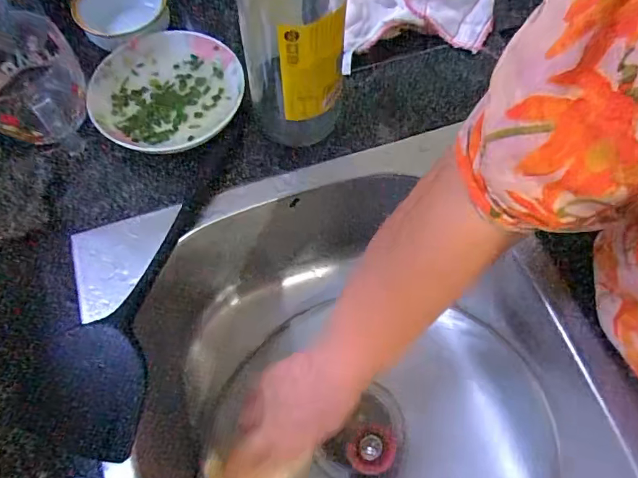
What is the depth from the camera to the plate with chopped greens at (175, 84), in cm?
47.6
